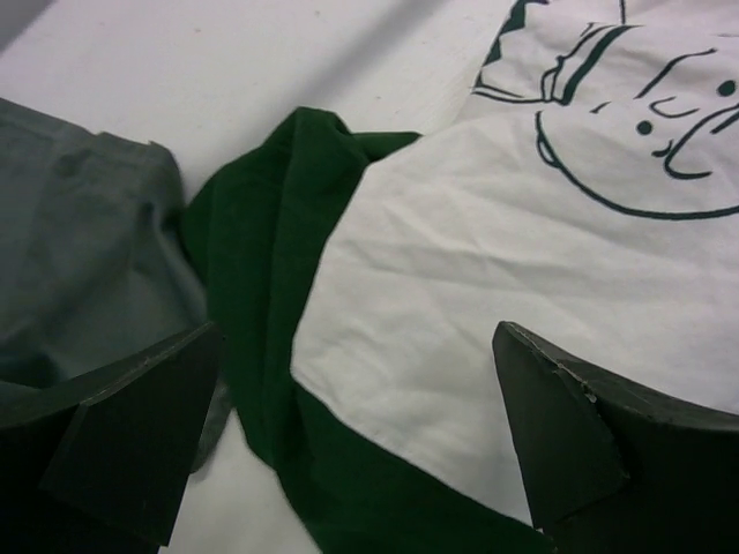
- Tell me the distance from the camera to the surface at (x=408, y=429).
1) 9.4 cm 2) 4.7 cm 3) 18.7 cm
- 3
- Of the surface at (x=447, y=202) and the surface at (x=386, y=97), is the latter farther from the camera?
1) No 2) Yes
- 2
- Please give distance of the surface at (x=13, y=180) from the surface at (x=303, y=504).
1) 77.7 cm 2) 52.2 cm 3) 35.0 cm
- 3
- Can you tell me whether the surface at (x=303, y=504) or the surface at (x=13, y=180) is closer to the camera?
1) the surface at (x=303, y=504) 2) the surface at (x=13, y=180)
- 1
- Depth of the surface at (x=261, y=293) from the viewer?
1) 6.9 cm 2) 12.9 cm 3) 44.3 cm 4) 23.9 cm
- 4
